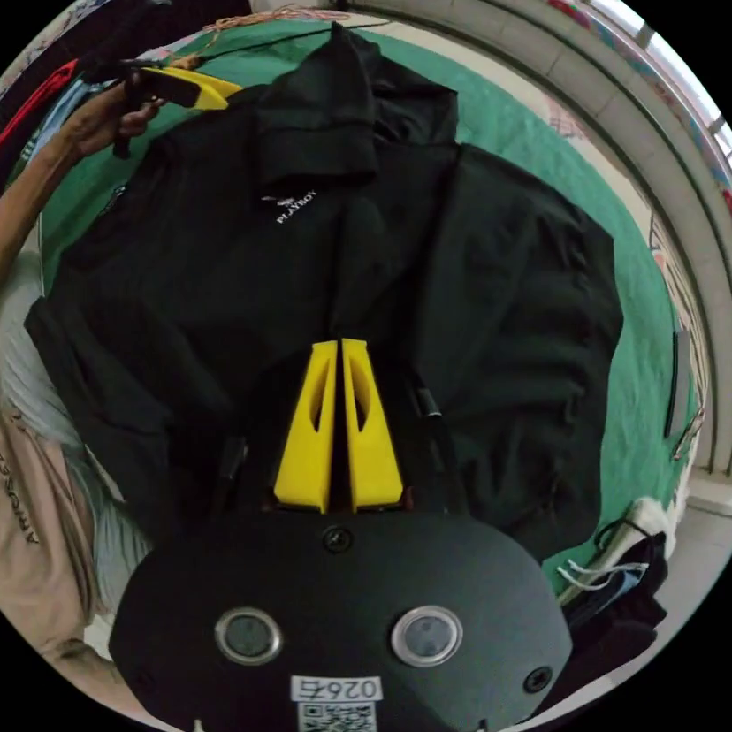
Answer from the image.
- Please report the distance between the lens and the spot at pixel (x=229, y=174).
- 18.0 centimetres
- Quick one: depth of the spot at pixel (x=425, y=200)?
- 19.4 centimetres
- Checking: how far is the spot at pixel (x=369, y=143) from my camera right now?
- 18.7 centimetres
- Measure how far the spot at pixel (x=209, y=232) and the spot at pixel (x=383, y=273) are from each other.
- 16.2 centimetres
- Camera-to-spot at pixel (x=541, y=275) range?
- 19.6 centimetres
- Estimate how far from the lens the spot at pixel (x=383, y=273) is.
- 18.7 centimetres
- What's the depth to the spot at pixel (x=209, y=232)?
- 17.7 centimetres
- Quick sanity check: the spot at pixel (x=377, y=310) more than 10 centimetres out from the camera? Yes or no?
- yes
